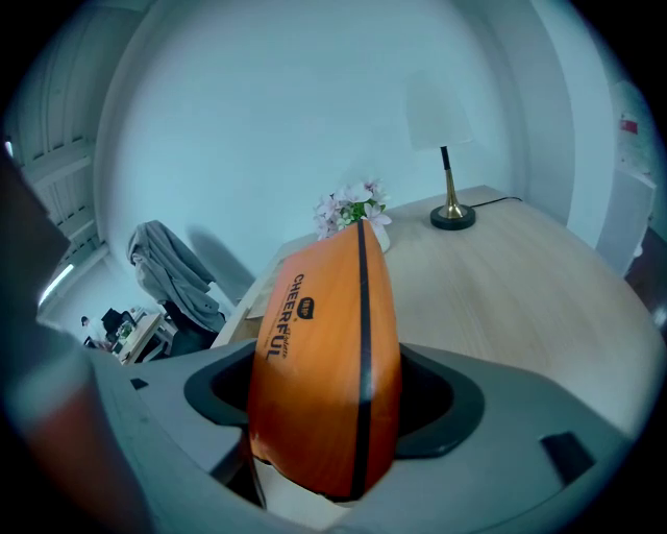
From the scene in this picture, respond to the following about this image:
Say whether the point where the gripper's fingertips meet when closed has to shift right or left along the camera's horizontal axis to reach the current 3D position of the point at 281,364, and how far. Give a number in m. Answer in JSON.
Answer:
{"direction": "left", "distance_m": 0.024}

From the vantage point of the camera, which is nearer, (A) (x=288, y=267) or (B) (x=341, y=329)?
(B) (x=341, y=329)

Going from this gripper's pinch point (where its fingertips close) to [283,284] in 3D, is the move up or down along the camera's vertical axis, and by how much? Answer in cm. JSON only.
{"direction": "up", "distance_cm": 3.7}

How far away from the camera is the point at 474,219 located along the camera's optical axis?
1.063 feet

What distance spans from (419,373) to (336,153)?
0.674 m

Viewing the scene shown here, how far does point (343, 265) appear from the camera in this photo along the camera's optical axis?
11.5cm

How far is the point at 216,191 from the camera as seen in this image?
0.700 meters

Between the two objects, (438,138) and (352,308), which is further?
(438,138)

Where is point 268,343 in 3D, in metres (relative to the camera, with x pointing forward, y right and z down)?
(0.099, -0.043, 0.055)

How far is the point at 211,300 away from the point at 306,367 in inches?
39.56

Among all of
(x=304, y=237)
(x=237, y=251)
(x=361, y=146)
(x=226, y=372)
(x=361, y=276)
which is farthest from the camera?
(x=237, y=251)

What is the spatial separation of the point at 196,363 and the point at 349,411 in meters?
0.082

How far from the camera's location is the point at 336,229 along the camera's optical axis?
33.7 cm

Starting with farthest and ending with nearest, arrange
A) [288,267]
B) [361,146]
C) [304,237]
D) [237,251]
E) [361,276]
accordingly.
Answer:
[237,251] > [304,237] > [361,146] > [288,267] > [361,276]

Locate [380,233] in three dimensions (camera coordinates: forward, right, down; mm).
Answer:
(370, 122, -78)

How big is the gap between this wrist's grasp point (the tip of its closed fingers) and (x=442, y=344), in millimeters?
186

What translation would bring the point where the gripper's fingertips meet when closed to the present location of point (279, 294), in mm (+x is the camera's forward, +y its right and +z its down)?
(17, -35, -29)

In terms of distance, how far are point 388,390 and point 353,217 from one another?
296mm

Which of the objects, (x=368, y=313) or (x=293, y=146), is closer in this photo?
(x=368, y=313)

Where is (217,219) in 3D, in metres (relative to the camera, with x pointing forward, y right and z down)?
(0.801, -0.678, -0.272)

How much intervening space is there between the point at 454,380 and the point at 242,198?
916mm

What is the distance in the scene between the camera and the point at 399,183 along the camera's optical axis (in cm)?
54.9

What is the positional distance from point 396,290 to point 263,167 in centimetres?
71.8

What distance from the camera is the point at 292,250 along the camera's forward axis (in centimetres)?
66.7

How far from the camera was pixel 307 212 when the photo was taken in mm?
693

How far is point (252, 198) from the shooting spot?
69.6 centimetres

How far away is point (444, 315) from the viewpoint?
208 mm
